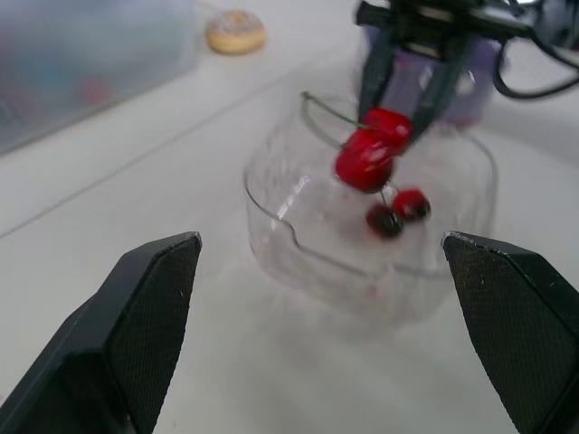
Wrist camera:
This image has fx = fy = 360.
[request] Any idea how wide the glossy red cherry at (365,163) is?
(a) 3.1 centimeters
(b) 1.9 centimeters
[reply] a
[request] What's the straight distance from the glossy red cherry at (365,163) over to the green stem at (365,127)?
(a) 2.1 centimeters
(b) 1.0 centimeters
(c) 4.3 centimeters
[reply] a
